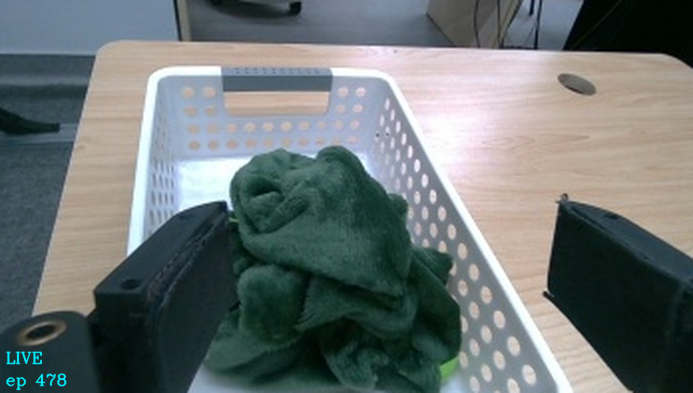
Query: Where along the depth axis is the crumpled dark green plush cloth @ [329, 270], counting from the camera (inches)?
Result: about 7.5 inches
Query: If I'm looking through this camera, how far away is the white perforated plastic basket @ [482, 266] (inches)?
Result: about 8.7 inches
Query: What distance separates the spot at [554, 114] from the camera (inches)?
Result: about 18.9 inches
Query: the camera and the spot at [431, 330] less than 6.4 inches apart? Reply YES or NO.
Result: NO
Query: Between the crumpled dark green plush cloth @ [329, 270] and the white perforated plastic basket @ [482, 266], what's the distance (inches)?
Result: about 3.3 inches
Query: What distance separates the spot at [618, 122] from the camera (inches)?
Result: about 19.3 inches
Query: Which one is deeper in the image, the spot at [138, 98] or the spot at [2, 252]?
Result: the spot at [2, 252]
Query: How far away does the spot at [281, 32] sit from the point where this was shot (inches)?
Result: about 69.4 inches
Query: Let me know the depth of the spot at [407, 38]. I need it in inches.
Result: about 75.0 inches
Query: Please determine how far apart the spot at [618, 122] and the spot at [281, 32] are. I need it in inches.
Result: about 59.5 inches
